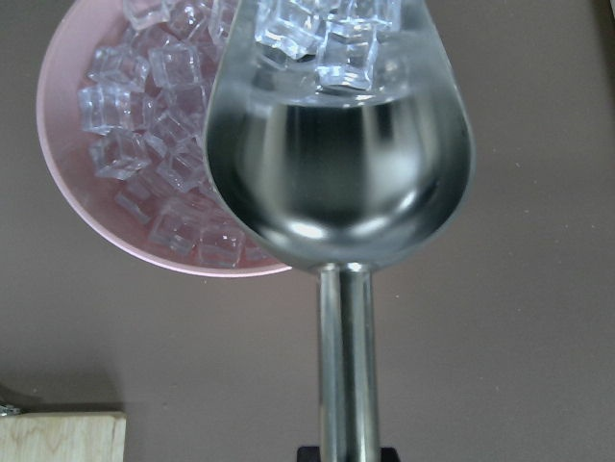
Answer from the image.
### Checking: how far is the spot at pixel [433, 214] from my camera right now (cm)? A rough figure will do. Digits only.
12

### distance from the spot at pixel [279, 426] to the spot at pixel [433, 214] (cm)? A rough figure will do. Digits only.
20

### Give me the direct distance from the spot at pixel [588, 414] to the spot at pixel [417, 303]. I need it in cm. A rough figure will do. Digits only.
12

